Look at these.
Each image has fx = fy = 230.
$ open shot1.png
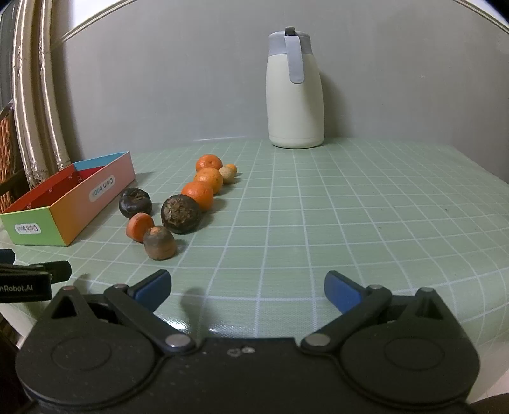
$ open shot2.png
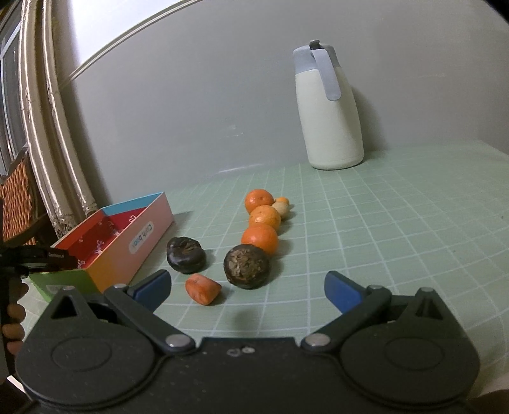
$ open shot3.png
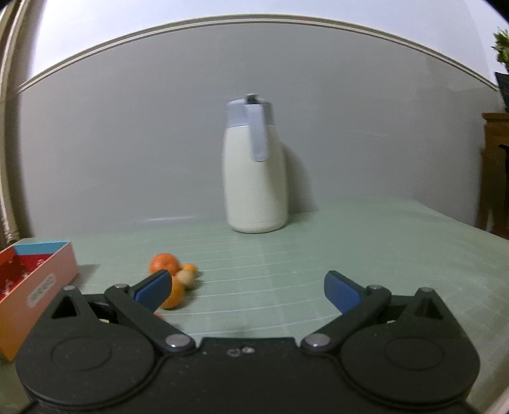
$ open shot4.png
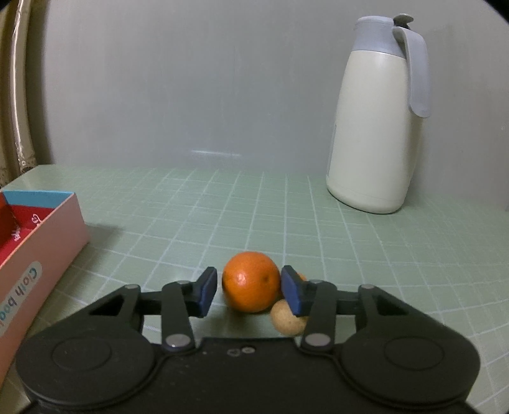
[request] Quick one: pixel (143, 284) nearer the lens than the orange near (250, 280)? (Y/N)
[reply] N
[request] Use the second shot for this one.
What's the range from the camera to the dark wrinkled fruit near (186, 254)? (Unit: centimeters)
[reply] 26.9
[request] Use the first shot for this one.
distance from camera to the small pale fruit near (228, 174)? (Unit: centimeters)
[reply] 35.5
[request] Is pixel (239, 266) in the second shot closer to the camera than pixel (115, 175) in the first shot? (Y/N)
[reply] Y
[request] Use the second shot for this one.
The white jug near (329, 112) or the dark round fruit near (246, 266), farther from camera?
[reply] white jug
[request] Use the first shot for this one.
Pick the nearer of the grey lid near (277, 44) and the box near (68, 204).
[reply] box
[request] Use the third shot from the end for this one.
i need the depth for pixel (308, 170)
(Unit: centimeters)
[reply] 52.6
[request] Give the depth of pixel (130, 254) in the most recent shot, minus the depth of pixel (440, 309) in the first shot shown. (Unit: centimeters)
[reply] 15.6
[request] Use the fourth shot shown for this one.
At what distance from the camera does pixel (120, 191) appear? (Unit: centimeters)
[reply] 33.4
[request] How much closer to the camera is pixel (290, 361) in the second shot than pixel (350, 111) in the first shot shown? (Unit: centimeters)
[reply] 51.2
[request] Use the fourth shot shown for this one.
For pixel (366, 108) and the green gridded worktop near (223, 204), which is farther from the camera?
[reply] green gridded worktop near (223, 204)
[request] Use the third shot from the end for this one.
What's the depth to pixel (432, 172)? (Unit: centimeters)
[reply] 34.2
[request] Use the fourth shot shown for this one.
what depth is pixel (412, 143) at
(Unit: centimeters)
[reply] 24.2
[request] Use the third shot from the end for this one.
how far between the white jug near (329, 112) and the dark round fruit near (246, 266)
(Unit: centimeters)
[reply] 36.4
